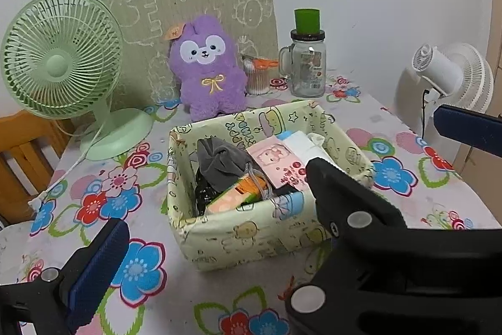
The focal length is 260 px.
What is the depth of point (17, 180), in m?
0.643
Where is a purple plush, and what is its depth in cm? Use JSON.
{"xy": [208, 71], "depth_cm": 48.2}
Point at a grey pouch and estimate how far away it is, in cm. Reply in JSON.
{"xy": [222, 162], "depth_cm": 27.4}
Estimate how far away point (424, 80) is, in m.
0.576
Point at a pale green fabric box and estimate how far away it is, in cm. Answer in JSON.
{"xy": [280, 225], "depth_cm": 21.8}
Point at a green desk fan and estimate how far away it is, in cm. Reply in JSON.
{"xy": [60, 48], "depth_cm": 30.1}
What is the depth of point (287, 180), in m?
0.252
